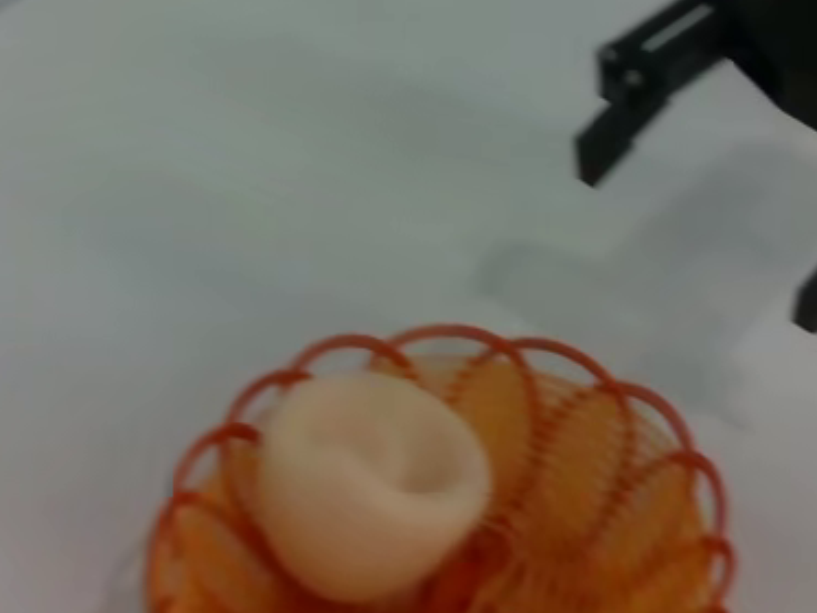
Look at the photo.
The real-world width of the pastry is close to 57 millimetres.
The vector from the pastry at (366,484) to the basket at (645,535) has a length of 88 millimetres.
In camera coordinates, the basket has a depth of 365 millimetres.
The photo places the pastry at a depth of 330 millimetres.
